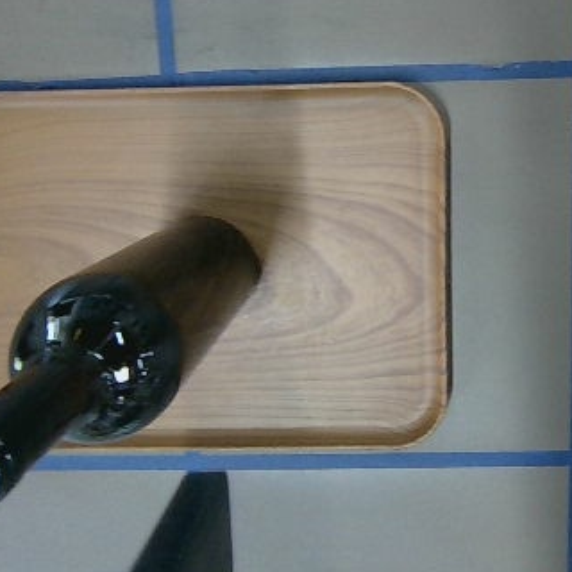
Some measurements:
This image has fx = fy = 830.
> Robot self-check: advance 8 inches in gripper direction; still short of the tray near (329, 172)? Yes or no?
Yes.
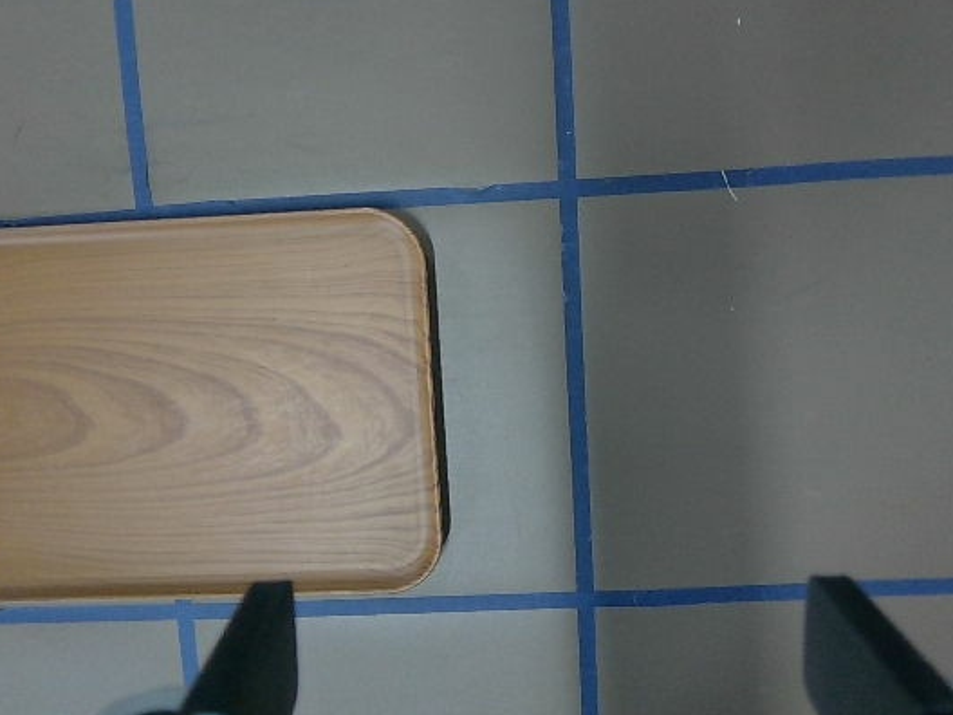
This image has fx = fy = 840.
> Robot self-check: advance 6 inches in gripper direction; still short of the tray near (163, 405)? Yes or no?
Yes.
